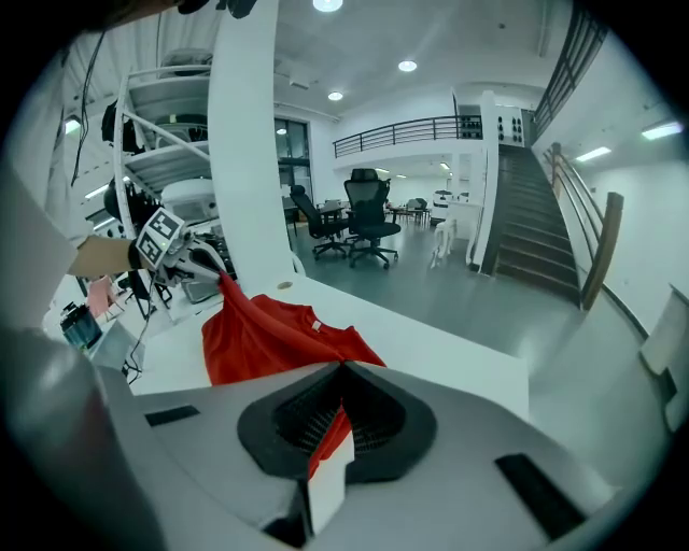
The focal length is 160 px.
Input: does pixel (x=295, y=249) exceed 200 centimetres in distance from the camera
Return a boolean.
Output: true
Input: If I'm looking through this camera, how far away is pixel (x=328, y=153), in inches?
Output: 215.9
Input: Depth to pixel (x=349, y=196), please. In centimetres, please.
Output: 190.5
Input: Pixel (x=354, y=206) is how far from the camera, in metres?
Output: 1.913
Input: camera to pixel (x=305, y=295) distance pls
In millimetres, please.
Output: 511
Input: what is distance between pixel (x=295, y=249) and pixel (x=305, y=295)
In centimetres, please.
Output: 247.6
